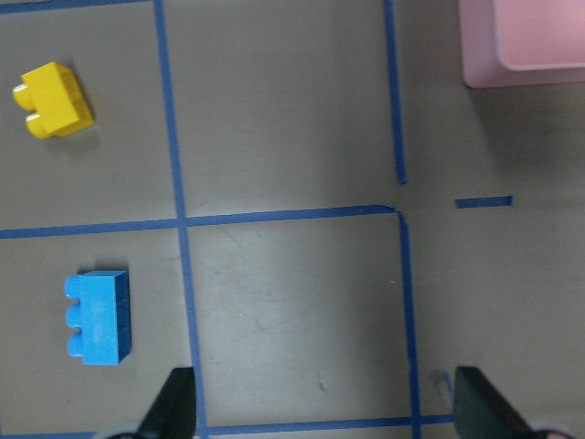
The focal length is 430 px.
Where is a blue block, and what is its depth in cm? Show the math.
Pixel: (102, 340)
Opposite edges: (95, 271), (99, 364)
Size in the image = √((99 − 95)² + (364 − 271)²) = 93 px
True size ≈ 10.0 cm
Depth = focal length × true size / size in the image = 430 × 10.0 / 93 = 46.2 cm
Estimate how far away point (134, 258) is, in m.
0.47
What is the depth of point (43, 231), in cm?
47.4
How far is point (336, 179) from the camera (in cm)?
45.9
